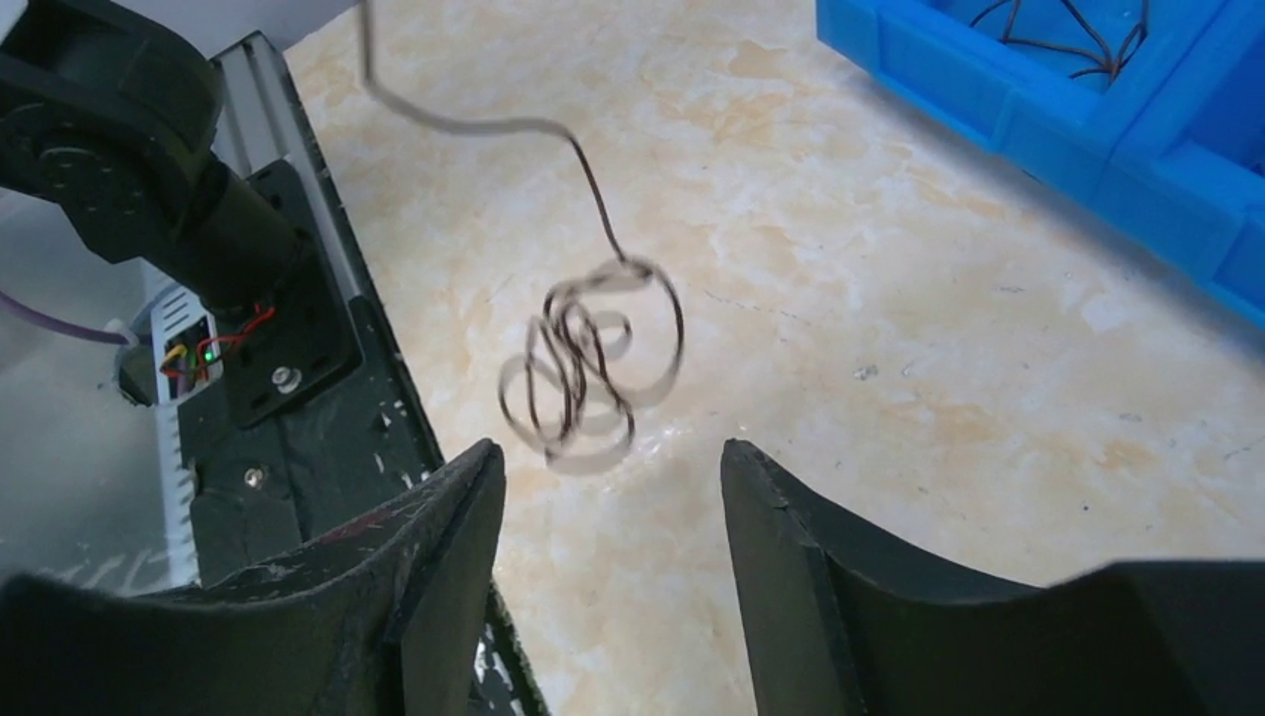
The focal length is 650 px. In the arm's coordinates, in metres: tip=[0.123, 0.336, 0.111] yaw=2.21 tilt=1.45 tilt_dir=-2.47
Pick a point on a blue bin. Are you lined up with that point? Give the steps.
Blue bin: at (1144, 142)
Where the gripper would land if lowered straight down: (698, 567)
Gap right in the picture: about 0.158 m
Gap up in the picture: about 0.098 m
Picture right, in the arm's axes = (cos(yaw), sin(yaw)) = (cos(2.21), sin(2.21)) = (-0.597, 0.803)
Picture up, in the arm's axes = (-sin(yaw), cos(yaw)) = (-0.803, -0.597)
Move = gap right * picture right + gap up * picture up = 0.158 * (-0.597, 0.803) + 0.098 * (-0.803, -0.597) = (-0.173, 0.068) m
Target = tip + move = (0.123, 0.336) + (-0.173, 0.068) = (-0.050, 0.404) m
Distance to move = sqrt((-0.173)^2 + 0.068^2) = 0.186 m
Lined up (within 0.02 m)? 0.186 >= 0.02, so no
